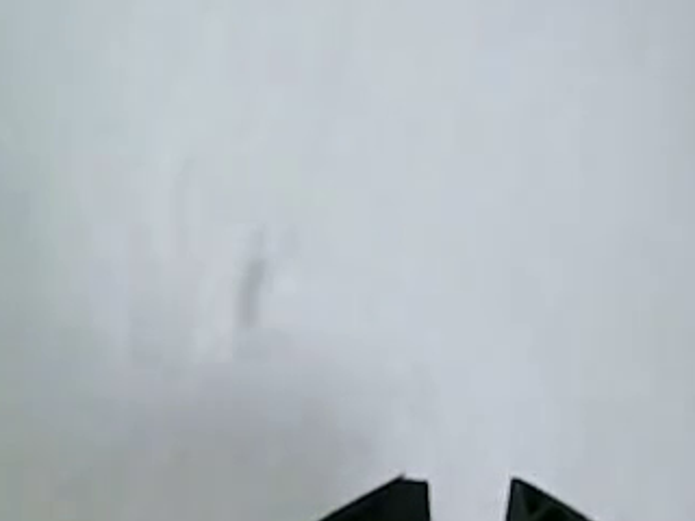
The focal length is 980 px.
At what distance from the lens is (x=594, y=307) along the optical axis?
0.189 m

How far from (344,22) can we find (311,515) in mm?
110

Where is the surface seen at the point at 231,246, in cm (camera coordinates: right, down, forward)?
(-2.3, -0.3, 20.7)

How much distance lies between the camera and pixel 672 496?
17.1cm

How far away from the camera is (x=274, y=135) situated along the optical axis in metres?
0.216

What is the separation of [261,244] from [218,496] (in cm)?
5.2

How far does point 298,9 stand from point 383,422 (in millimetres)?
99

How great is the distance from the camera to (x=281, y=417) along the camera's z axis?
19.0cm

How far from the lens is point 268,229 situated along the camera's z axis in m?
0.207

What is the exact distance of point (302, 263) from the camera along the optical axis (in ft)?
0.663

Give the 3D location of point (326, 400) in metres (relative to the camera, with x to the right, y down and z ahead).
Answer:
(-0.004, 0.027, 0.190)

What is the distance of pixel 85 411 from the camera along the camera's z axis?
19.8 cm

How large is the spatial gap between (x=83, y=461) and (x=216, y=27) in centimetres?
10.0

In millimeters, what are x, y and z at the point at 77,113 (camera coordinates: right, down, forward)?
(-58, -31, 227)

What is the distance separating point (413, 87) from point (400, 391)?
6.9 centimetres

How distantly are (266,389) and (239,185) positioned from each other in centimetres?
4.5

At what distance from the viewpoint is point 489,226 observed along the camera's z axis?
0.653 feet

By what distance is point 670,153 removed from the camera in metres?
0.200
